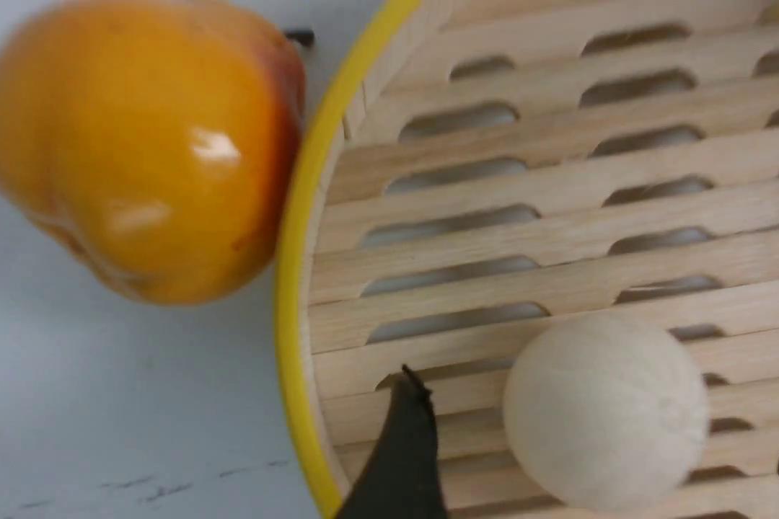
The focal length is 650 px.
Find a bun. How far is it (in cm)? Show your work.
Location: (604, 411)
Edges: (502, 412), (710, 412)
Apparent size = 710 - 502 = 208 px
True size: about 5.4 cm
Depth = focal length * true size / apparent size = 650 * 5.4 / 208 = 16.9 cm
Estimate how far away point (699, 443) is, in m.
0.167
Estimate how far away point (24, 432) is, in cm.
23.4
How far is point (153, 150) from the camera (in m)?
0.153
